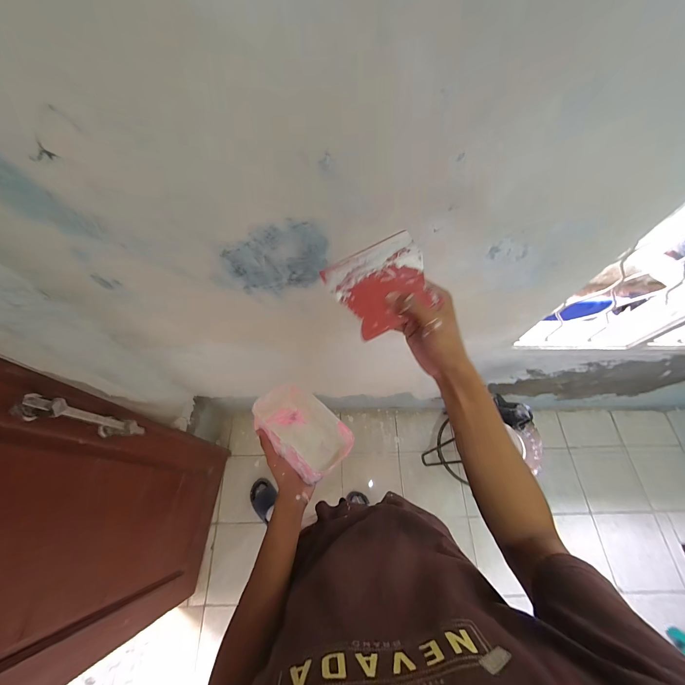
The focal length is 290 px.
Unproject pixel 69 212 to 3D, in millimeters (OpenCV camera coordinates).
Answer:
(-458, -219, 491)

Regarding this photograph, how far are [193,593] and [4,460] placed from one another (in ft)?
3.551

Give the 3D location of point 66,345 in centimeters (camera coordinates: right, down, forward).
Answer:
(-69.7, 0.7, 73.8)

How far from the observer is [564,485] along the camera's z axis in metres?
1.473

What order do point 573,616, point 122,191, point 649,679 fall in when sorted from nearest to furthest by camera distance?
point 649,679 → point 573,616 → point 122,191

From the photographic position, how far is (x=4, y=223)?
0.585 metres

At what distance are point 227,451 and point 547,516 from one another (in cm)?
141.7

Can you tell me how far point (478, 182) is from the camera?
1.477 feet

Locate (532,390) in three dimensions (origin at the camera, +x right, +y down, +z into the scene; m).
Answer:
(0.892, 0.226, 1.374)

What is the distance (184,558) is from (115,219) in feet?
4.029

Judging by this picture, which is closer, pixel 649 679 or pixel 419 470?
pixel 649 679

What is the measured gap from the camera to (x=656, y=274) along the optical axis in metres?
1.114

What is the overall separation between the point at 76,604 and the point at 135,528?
18.6cm

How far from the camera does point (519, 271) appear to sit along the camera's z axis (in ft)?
2.011

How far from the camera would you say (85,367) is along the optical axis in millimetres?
792

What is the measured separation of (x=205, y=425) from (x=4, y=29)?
1.351 meters

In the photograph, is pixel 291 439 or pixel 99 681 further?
pixel 99 681

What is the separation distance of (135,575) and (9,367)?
2.330 feet

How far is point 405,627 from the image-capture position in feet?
0.854

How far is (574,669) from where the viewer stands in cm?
20.2

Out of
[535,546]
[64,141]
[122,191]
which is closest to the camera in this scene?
[535,546]

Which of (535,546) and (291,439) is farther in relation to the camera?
(291,439)

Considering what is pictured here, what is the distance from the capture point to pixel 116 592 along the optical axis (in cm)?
78.2
